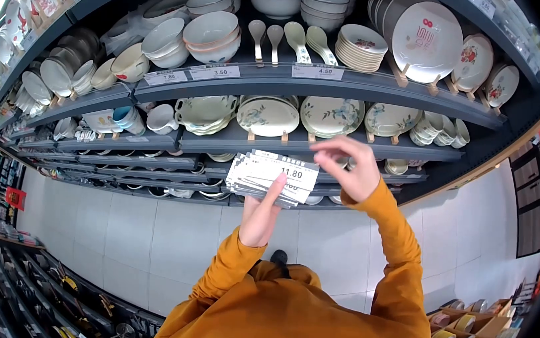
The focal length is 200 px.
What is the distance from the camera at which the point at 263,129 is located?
628 mm

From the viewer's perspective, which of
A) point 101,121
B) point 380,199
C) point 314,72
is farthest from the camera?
point 101,121

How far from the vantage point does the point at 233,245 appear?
29.8 cm

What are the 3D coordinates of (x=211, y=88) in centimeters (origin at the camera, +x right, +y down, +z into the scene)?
(-17.8, -25.3, 58.1)

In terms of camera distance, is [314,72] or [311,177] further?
[314,72]

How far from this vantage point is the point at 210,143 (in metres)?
0.661

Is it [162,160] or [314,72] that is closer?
[314,72]

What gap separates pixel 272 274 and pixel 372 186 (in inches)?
16.72

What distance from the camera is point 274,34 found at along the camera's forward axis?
1.287ft

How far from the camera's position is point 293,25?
0.367 metres

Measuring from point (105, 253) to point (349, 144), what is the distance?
2.338 m

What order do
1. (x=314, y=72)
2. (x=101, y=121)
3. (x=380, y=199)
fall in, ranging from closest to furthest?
(x=380, y=199) → (x=314, y=72) → (x=101, y=121)

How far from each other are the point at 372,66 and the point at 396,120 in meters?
0.350

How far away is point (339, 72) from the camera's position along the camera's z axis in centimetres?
34.3

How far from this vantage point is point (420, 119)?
535mm

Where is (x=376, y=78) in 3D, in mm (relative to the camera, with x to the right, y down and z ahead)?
(230, -188, 360)

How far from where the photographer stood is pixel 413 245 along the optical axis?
12.26 inches

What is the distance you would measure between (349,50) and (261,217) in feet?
1.125

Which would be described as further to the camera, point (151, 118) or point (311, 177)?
point (151, 118)

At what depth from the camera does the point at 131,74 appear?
346mm

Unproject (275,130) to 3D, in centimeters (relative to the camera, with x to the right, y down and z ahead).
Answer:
(1.7, -11.7, 61.7)

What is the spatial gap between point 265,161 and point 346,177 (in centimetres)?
11.7

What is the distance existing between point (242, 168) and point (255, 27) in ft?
1.073
